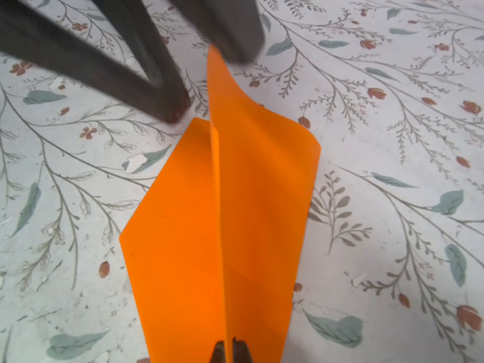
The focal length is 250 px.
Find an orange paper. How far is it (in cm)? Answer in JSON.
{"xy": [210, 239], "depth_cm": 13.5}
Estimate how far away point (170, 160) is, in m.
0.163
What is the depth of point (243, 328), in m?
0.110
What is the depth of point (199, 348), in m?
0.110
